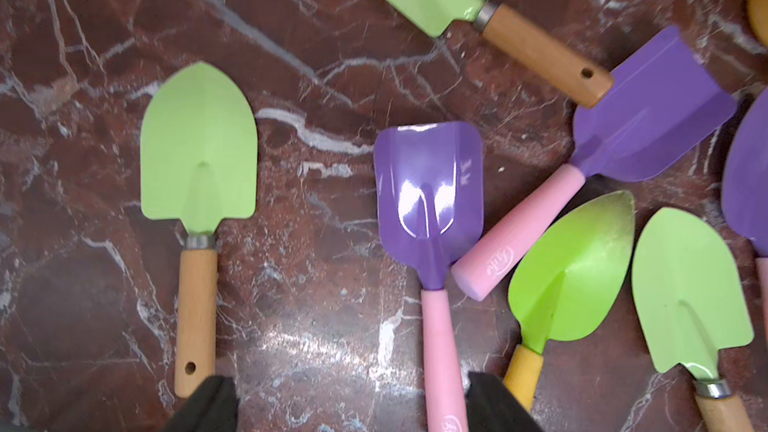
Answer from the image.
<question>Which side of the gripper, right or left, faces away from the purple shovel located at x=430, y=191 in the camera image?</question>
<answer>left</answer>
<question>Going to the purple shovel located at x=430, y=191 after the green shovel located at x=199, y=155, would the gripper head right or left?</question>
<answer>right</answer>
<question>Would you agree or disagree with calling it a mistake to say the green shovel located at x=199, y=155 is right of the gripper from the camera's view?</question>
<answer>agree</answer>
